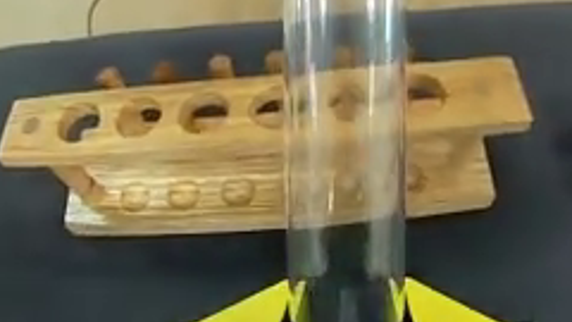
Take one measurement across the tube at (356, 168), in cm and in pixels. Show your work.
Physical span ≈ 2.2 cm
Endpoints: (287, 168), (403, 168)
Span in pixels = 403 - 287 = 116 px
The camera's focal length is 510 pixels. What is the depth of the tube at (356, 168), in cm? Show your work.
Distance = focal length · physical span / span in pixels = 510 · 2.2 / 116 = 9.7 cm
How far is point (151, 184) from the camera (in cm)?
25.9
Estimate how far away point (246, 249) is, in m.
0.254
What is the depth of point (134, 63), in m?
0.329
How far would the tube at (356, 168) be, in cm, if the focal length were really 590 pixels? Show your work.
Distance = focal length · physical span / span in pixels = 590 · 2.2 / 116 = 11.2 cm
